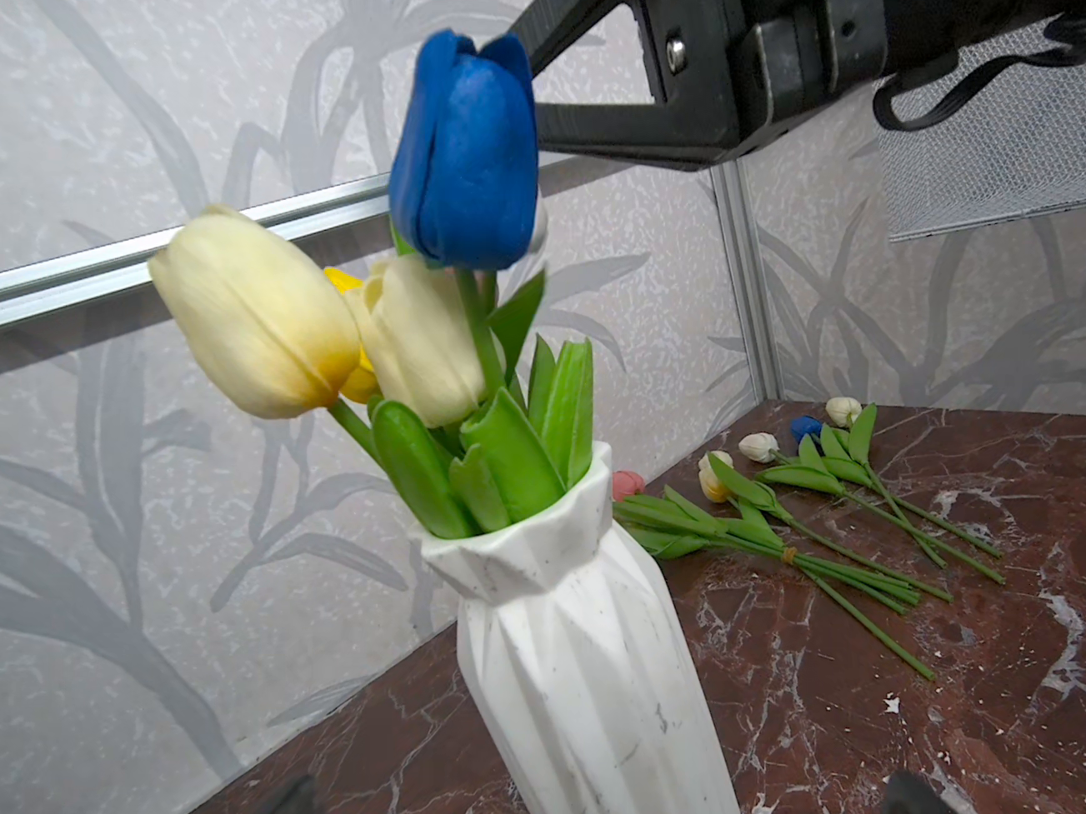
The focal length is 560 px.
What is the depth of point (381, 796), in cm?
42.5
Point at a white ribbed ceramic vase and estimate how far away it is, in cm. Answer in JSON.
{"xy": [568, 645], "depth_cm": 17.5}
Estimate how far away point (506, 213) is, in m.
0.125
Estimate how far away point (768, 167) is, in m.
0.754
